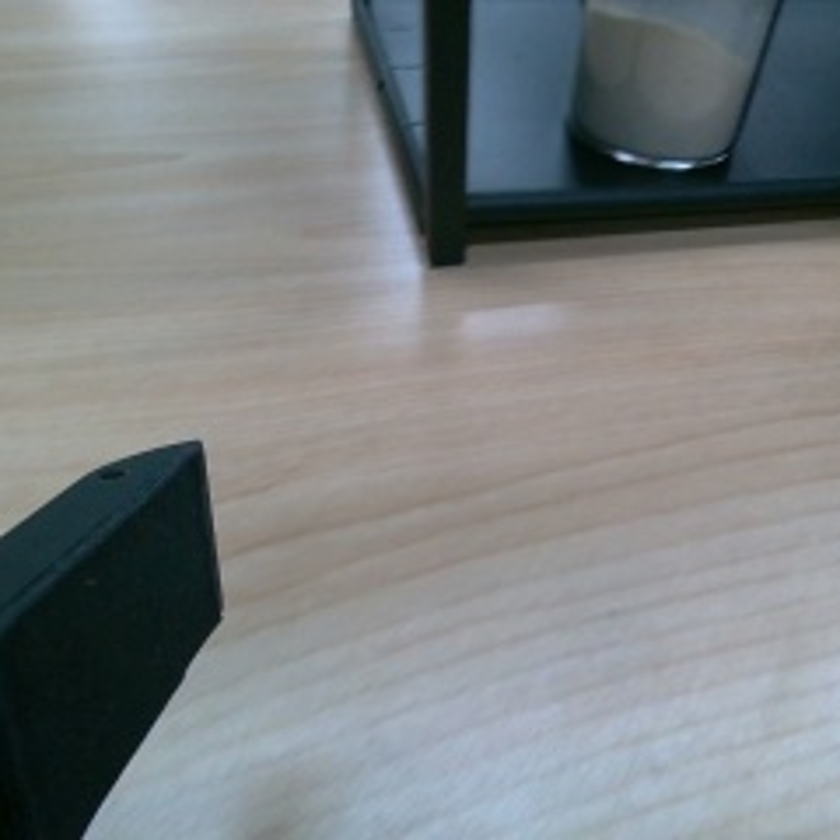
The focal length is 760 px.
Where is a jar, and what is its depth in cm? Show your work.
Location: (670, 50)
Edges: (577, 65), (751, 89)
Apparent size = √((751 − 577)² + (89 − 65)²) = 176 px
Real size ≈ 5.3 cm
Depth = focal length × real size ÷ apparent size = 760 × 5.3 ÷ 176 = 22.9 cm
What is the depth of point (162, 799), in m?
0.111
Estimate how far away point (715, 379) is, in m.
0.184
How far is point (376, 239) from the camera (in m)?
0.216
